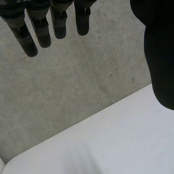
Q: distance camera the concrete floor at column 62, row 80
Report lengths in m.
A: 0.697 m
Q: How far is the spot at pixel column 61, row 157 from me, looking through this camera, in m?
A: 0.539 m
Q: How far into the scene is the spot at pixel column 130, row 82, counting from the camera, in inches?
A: 31.6 in
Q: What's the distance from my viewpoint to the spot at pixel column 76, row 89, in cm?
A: 72.4 cm
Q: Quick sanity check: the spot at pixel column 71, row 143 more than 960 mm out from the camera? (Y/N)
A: N
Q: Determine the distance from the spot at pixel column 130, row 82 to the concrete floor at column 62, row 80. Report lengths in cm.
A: 38.0 cm
